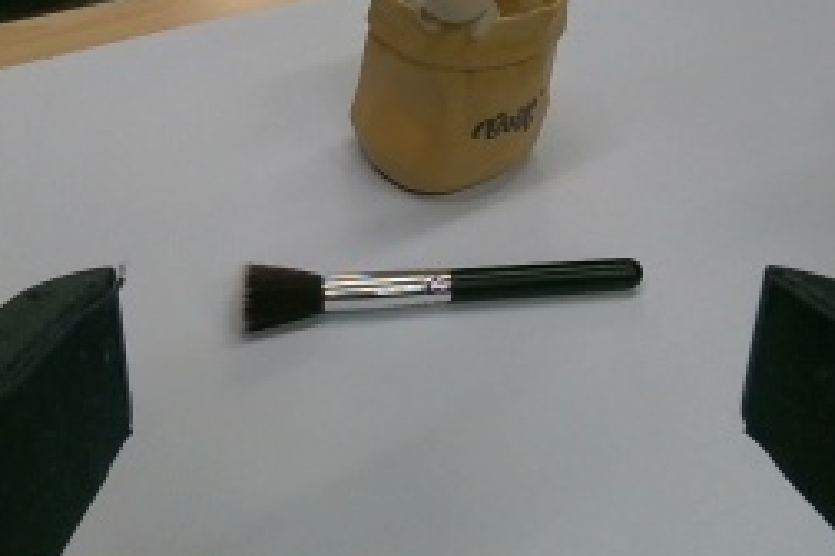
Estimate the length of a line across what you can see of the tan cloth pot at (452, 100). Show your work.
Actual size ~ 7.4 cm
Edges: (364, 54), (547, 85)
Apparent size = sqrt((547 - 364)**2 + (85 - 54)**2) = 186 px
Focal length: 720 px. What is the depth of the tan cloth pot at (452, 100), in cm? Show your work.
Depth = focal length * actual size / apparent size = 720 * 7.4 / 186 = 28.6 cm
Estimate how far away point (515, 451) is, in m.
0.22
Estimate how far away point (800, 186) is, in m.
0.32
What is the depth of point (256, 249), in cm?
27.9
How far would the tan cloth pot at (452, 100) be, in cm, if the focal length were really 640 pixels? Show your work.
Depth = focal length * actual size / apparent size = 640 * 7.4 / 186 = 25.5 cm
